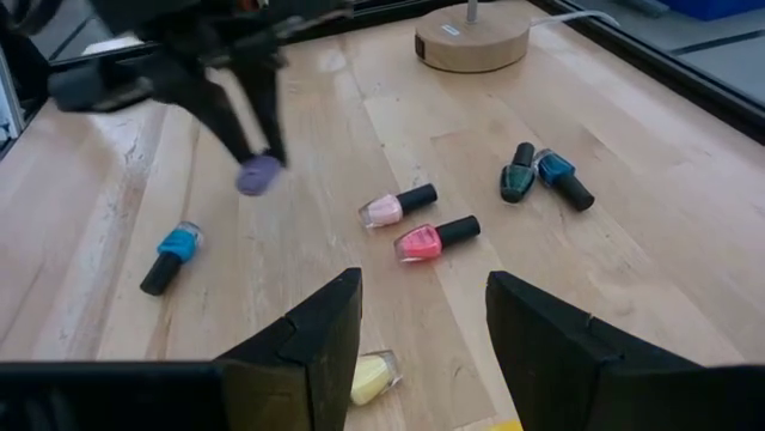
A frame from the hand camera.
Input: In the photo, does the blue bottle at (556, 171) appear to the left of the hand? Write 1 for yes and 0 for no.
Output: 0
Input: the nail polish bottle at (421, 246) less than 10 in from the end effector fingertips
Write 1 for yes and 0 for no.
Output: 1
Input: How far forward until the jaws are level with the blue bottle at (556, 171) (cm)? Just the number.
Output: 20.4
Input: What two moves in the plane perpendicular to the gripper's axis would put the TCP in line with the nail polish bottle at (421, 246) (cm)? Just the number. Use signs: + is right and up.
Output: (1.5, -5.8)
